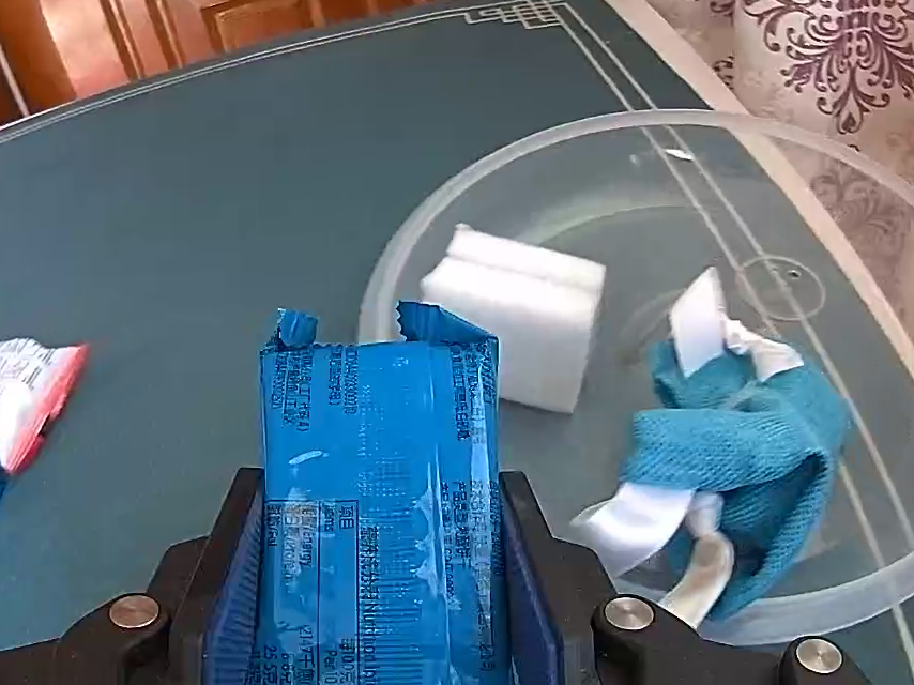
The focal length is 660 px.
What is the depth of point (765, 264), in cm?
23.2
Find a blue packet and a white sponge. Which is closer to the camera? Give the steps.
Blue packet: at (378, 654), depth ≈ 9.6 cm
White sponge: at (533, 297), depth ≈ 18.3 cm
Comparison: 9.6 < 18.3
Closer to the camera: blue packet
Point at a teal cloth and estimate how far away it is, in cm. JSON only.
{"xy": [741, 437], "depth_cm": 12.7}
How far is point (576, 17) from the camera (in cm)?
45.3
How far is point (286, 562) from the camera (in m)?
0.104
